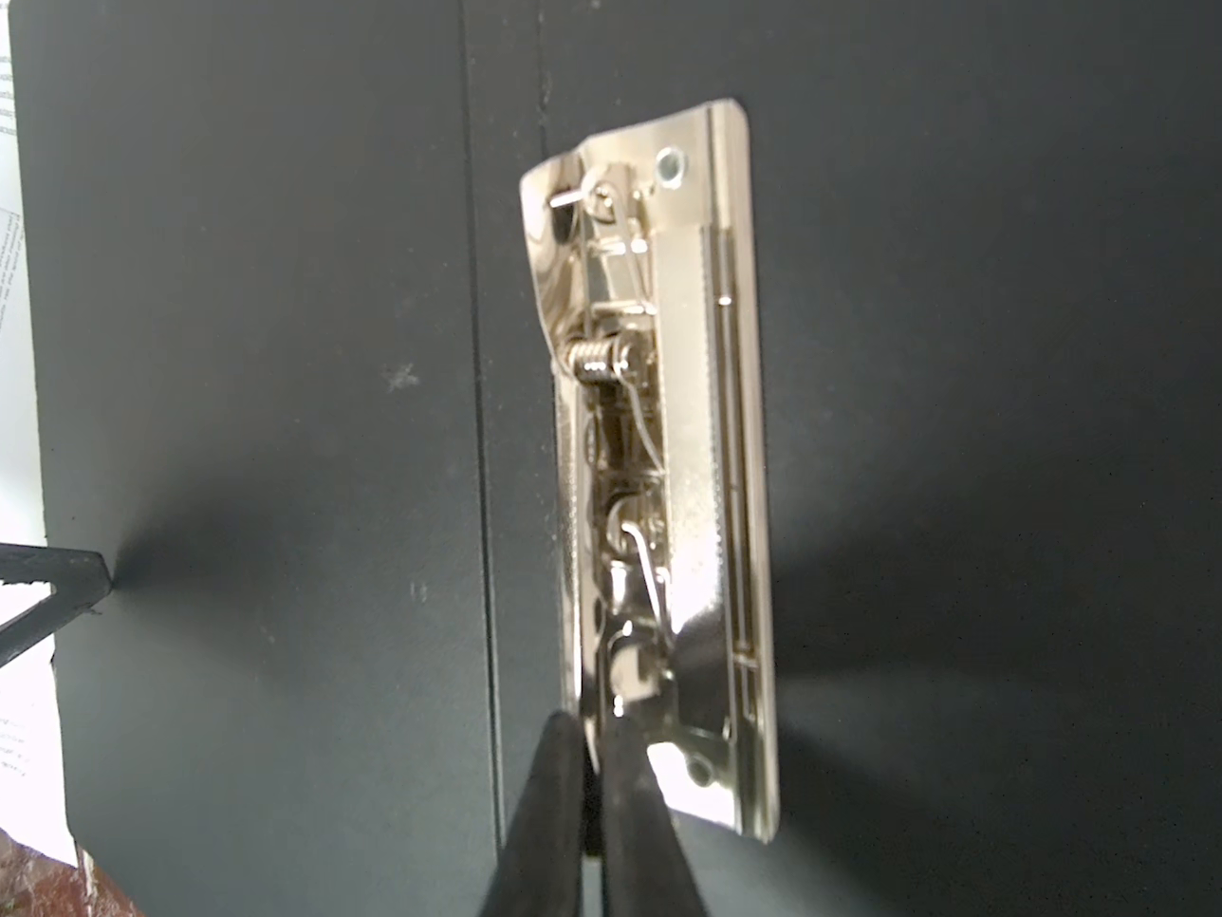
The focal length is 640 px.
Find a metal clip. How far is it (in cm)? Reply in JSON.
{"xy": [641, 202], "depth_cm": 9.6}
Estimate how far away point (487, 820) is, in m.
0.126
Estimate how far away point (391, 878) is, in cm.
14.2
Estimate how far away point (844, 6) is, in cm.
8.2
